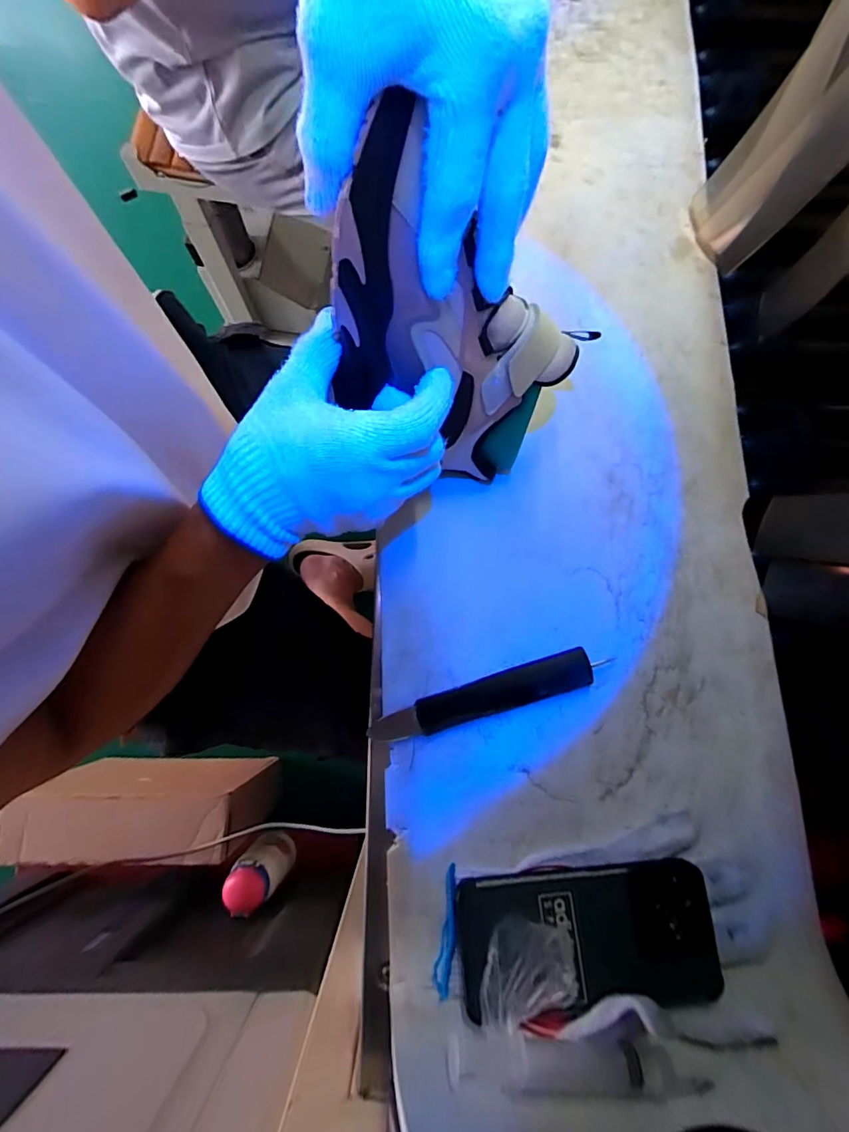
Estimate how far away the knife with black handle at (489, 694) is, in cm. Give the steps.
Edge pixels: (369, 735), (612, 660)
Physical size ≈ 18.7 cm
Size in the image = sqrt((612 - 369)^2 + (735 - 660)^2) = 254 px
Focal length ≈ 480 px
Distance = focal length * physical size / size in the image = 480 * 18.7 / 254 = 35.3 cm
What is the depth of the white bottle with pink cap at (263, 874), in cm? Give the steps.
Edge pixels: (291, 836), (227, 912)
Physical size ≈ 16.7 cm
Size in the image = sqrt((291 - 227)^2 + (912 - 836)^2) = 99 px
Distance = focal length * physical size / size in the image = 480 * 16.7 / 99 = 81.0 cm
